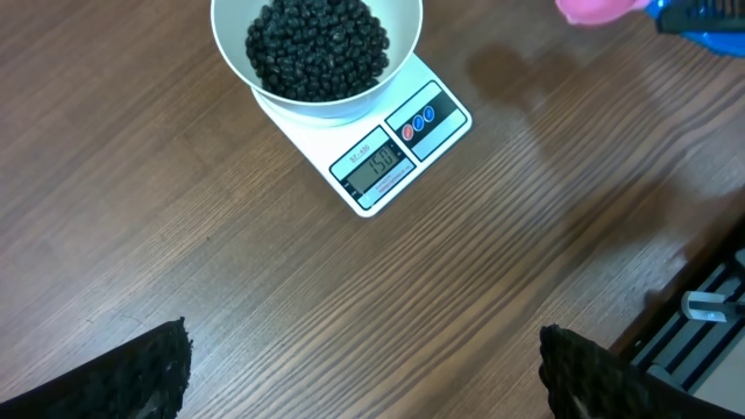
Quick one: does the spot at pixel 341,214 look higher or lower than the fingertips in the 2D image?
The spot at pixel 341,214 is higher in the 2D image.
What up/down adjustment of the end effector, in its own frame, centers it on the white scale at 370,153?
It's 3.8 cm down.
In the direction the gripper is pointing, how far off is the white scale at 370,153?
Close to 28.0 cm.
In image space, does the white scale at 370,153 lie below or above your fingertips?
The white scale at 370,153 appears above the fingertips in the picture.
